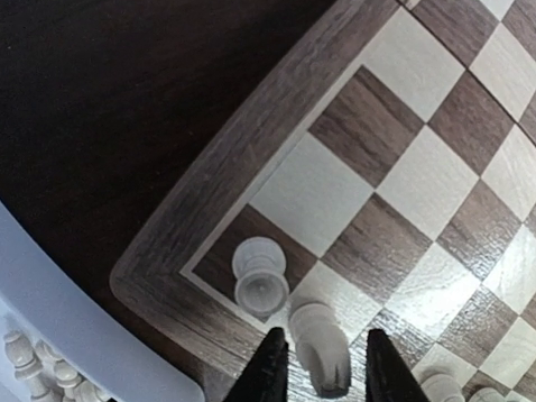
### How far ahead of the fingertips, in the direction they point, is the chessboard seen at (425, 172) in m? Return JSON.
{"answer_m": 0.053}

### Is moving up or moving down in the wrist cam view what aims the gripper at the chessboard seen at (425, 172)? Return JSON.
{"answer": "up"}

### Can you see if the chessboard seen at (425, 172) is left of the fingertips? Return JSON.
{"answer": false}

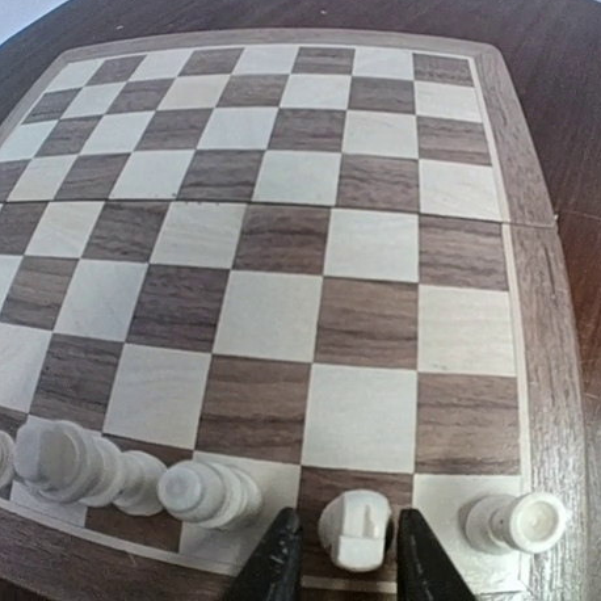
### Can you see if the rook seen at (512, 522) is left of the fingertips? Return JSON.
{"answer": false}

